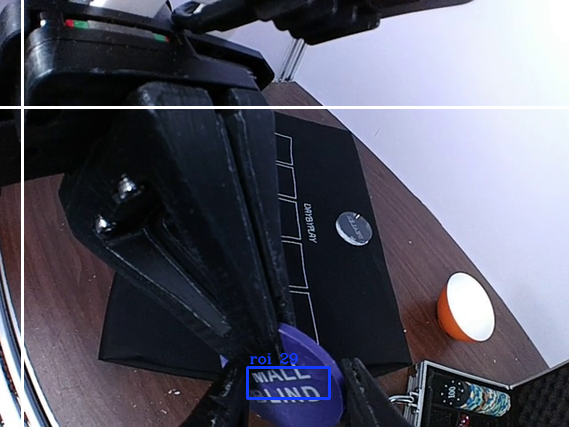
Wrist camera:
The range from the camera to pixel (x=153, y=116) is 5.5 centimetres.
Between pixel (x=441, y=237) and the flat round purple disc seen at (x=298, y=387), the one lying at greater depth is pixel (x=441, y=237).
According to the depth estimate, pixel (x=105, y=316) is 25.0 centimetres from the camera.
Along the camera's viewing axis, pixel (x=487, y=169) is 49.5 centimetres out.
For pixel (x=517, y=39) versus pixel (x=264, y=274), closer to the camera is pixel (x=264, y=274).
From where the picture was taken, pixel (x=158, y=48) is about 6.1 centimetres away.
